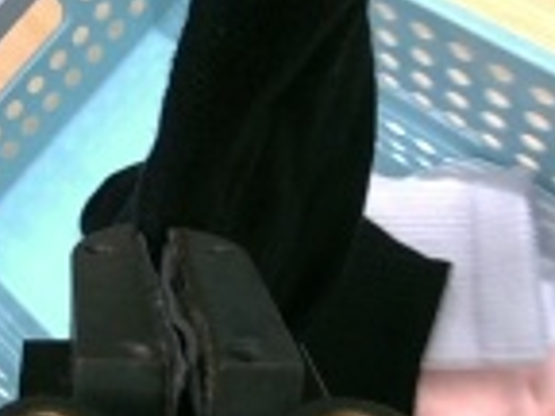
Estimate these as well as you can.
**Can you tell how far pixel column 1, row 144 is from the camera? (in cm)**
36.4 cm.

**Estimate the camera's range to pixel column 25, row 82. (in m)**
Estimated at 0.356 m.

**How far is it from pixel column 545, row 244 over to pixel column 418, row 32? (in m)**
Best guess: 0.087 m.

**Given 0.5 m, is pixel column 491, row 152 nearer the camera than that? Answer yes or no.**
yes

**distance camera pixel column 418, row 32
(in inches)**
Pixel column 418, row 32 sits about 12.1 in away.

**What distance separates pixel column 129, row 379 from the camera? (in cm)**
It's 7.5 cm away.

